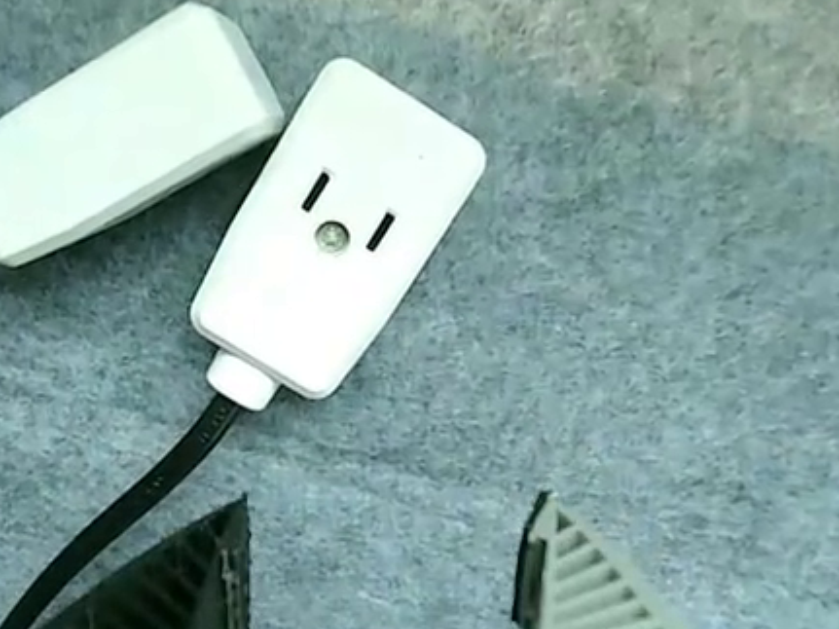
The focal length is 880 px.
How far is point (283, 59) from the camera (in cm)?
15.8
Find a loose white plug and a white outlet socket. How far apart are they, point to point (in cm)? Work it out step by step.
Loose white plug: at (115, 133), depth ≈ 14.2 cm
White outlet socket: at (339, 228), depth ≈ 14.7 cm
Difference across the image ≈ 3.9 cm
Depth difference = 14.7 - 14.2 = 0.5 cm
Total distance = sqrt(difference across the image^2 + depth difference^2) = sqrt(3.9^2 + 0.5^2) = 3.9 cm
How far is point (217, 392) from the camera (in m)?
0.160
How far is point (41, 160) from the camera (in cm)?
14.3
